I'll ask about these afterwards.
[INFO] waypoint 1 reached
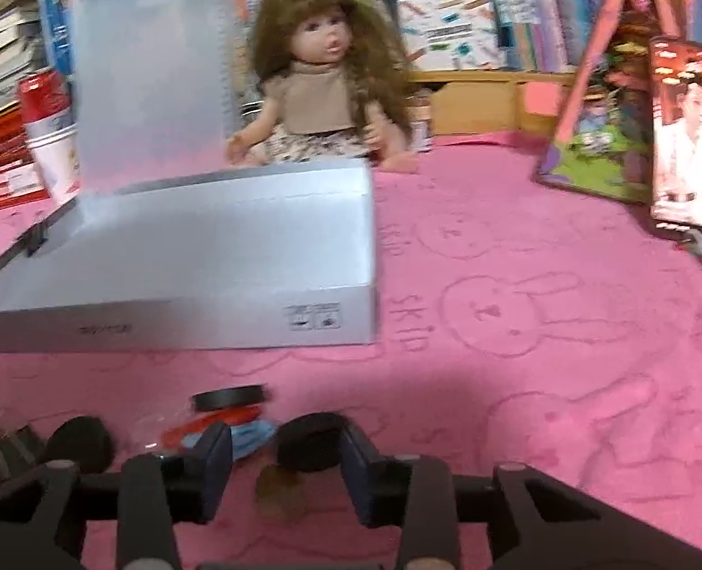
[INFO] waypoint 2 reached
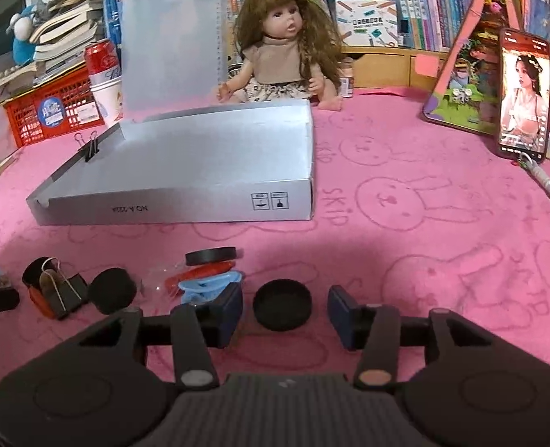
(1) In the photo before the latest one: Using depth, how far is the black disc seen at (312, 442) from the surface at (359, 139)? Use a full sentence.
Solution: The straight-line distance between the black disc seen at (312, 442) and the surface at (359, 139) is 41.7 cm.
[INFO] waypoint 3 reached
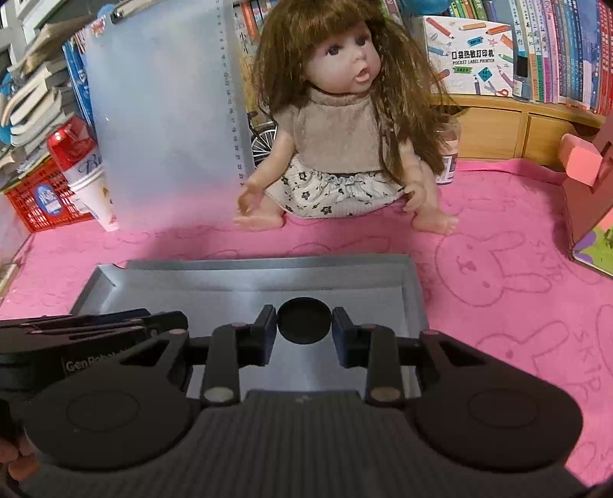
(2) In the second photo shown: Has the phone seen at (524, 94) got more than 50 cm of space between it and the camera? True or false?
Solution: False
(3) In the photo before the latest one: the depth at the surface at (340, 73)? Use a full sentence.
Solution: From where the picture was taken, the surface at (340, 73) is about 46.5 cm away.
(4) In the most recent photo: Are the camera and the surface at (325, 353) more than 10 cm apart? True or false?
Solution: True
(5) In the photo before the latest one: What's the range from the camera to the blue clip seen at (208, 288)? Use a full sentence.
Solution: The distance from the camera to the blue clip seen at (208, 288) is 17.4 cm.
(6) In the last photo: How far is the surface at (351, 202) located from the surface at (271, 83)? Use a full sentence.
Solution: The surface at (351, 202) and the surface at (271, 83) sit about 13.7 cm from each other.
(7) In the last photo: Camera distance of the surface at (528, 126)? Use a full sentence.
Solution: The distance from the camera to the surface at (528, 126) comes out to 25.5 cm.
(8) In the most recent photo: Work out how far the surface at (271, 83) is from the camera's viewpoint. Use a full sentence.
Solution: The range from the camera to the surface at (271, 83) is 22.7 cm.
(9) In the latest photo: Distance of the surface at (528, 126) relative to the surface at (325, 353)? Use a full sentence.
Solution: The actual distance between the surface at (325, 353) and the surface at (528, 126) is close to 35.7 cm.
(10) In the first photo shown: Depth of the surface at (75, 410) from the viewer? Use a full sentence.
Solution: From where the picture was taken, the surface at (75, 410) is about 21.6 cm away.
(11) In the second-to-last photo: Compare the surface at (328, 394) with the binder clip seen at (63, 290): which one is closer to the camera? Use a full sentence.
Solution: Measured from the camera, the closer of the surface at (328, 394) and the binder clip seen at (63, 290) is the surface at (328, 394).
